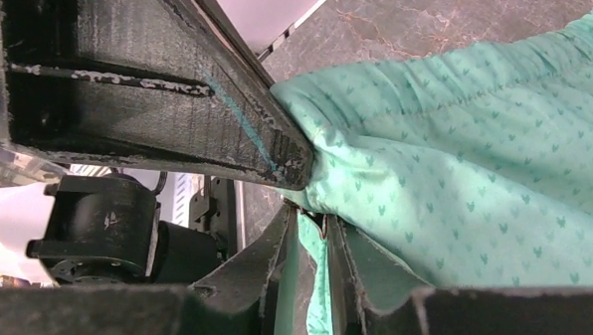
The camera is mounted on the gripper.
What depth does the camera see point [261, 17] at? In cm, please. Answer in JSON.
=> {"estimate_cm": 56.5}
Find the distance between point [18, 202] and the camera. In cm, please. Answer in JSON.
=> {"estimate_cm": 31.8}
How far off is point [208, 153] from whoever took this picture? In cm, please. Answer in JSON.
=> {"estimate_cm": 12.3}
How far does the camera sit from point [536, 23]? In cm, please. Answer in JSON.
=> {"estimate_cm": 26.0}
